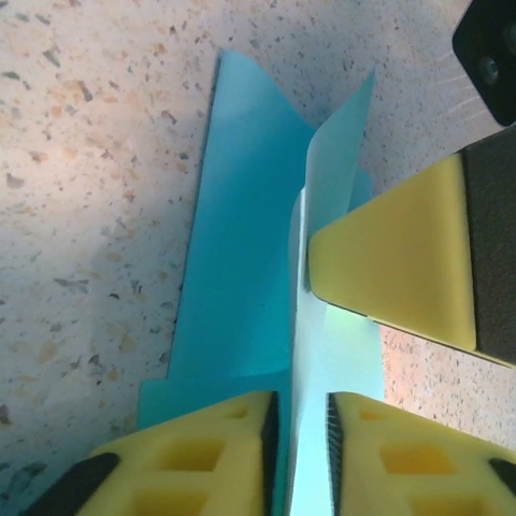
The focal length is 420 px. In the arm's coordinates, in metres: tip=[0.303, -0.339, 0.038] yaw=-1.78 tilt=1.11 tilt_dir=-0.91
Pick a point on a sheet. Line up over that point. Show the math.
Sheet: pixel (244, 269)
Going straight down, the gripper lands at: (220, 405)
Offset right in the picture ~ 0.005 m
Offset up in the picture ~ 0.038 m
Picture right, in the arm's axes = (cos(yaw), sin(yaw)) = (cos(-1.78), sin(-1.78)) = (-0.208, -0.978)
Picture up, in the arm's axes = (-sin(yaw), cos(yaw)) = (0.978, -0.208)
Move = offset right * picture right + offset up * picture up = 0.005 * (-0.208, -0.978) + 0.038 * (0.978, -0.208) = (0.036, -0.013) m
New position = tip + move = (0.303, -0.339) + (0.036, -0.013) = (0.339, -0.352) m
Distance to move = sqrt(0.036**2 + (-0.013)**2) = 0.038 m
Lined up already (within 0.02 m)? 0.038 >= 0.02, so no
